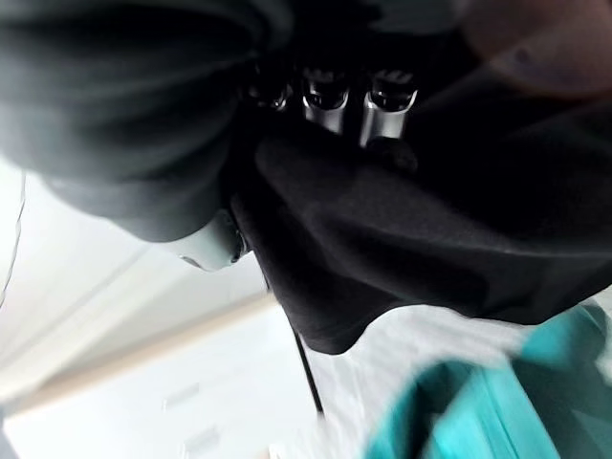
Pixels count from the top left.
In this picture, how far from the camera is the spot at pixel [590, 19]? Tell me briefly. The z-distance from the camera to the spot at pixel [590, 19] is 62 mm.
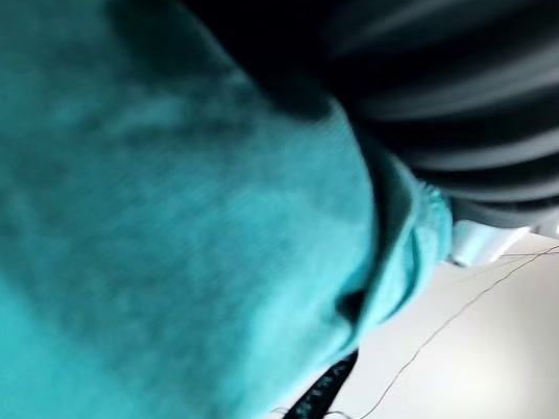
In this picture, how far from the camera is the spot at pixel [426, 262]? Tell me briefly. The z-distance from the camera to the spot at pixel [426, 262] is 87 mm.
